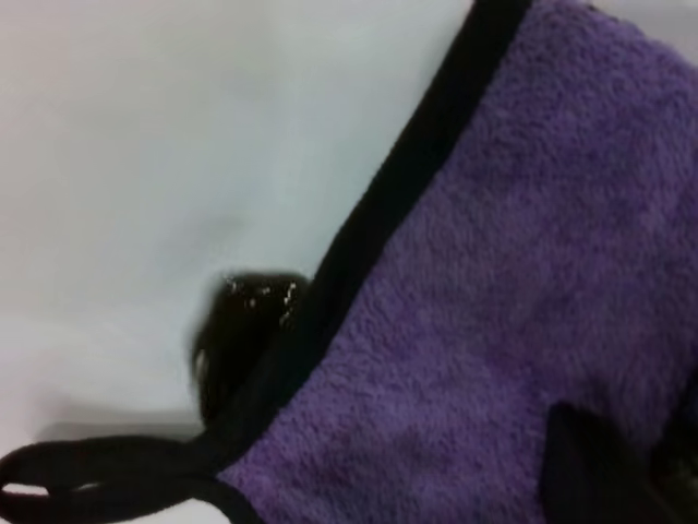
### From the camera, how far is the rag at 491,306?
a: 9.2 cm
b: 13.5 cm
b: 13.5 cm

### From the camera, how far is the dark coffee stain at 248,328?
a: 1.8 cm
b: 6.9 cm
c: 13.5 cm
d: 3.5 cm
c: 13.5 cm

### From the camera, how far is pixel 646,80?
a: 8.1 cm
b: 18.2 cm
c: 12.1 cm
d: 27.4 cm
c: 12.1 cm

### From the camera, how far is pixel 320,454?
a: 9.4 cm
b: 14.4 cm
b: 14.4 cm

